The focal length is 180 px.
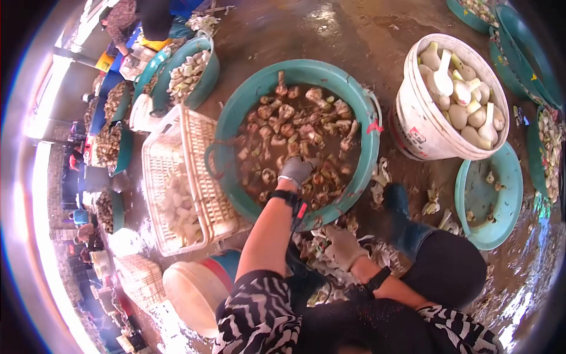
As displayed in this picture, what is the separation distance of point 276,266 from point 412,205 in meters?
0.525

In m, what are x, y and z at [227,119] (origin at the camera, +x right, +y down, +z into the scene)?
(-0.247, -0.224, 0.595)

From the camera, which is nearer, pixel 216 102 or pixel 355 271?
pixel 355 271

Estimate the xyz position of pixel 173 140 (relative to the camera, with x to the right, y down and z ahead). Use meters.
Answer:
(-0.624, -0.209, 0.754)

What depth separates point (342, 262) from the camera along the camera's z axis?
0.356 m

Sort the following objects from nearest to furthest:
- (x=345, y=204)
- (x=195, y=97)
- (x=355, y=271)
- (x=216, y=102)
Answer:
(x=355, y=271), (x=345, y=204), (x=195, y=97), (x=216, y=102)

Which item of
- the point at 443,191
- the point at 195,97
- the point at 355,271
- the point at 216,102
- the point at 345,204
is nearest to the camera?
the point at 355,271

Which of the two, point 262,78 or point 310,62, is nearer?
point 310,62

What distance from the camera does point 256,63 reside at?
76.2cm

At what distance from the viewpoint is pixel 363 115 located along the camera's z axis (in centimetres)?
46.7

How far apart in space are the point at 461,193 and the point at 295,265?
626mm

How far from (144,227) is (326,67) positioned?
155.7cm

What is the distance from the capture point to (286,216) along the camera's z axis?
38.1 centimetres

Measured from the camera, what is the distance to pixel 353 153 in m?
0.521

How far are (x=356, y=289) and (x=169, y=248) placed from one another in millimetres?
712

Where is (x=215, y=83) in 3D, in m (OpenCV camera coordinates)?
(-0.431, -0.528, 0.809)

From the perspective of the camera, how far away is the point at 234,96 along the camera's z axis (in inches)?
22.46

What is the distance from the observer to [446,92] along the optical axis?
228mm

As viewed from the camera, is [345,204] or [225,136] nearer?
[345,204]

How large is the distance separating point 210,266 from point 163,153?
0.600 m

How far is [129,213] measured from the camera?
1125mm

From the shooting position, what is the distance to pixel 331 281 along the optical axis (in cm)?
60.5

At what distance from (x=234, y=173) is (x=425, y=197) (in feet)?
2.274
